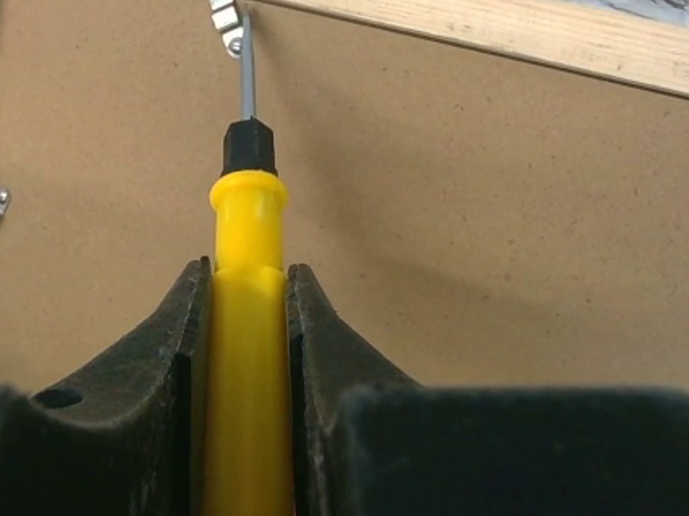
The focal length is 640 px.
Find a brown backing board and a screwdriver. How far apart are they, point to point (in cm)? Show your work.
Brown backing board: pixel (516, 224), depth ≈ 18.1 cm
Screwdriver: pixel (248, 486), depth ≈ 10.5 cm
Offset in the image plane ≈ 8.3 cm
Depth offset = 18.1 − 10.5 = 7.6 cm
Distance = √(offset in the image plane² + depth offset²) = √(8.3² + 7.6²) = 11.3 cm
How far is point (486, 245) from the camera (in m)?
0.19
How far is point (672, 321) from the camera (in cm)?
17.0
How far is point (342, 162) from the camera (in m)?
0.20
